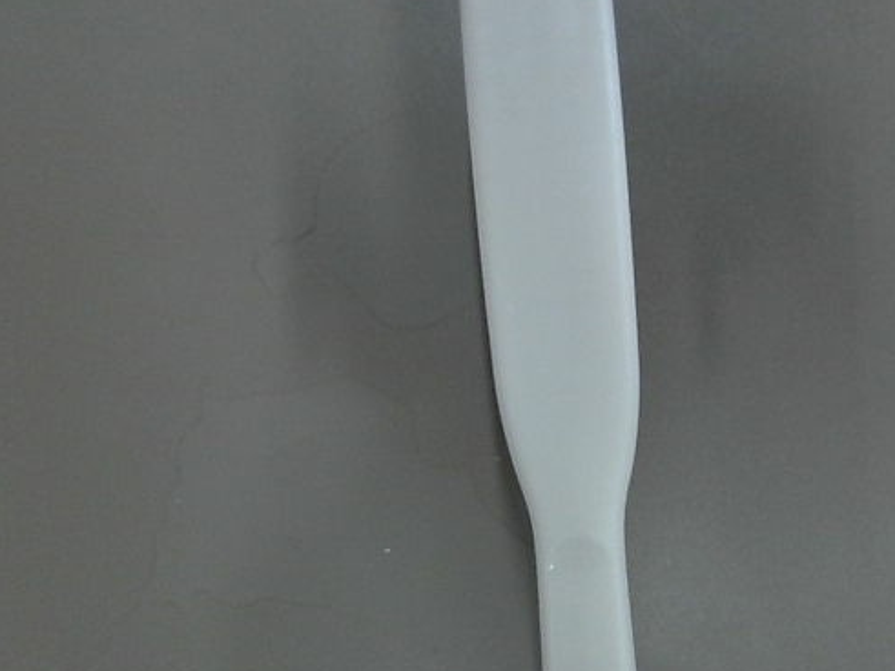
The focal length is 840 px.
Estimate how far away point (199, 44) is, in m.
0.270
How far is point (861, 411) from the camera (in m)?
0.269
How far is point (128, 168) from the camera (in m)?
0.275
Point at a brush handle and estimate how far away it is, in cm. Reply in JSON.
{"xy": [558, 309], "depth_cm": 22.6}
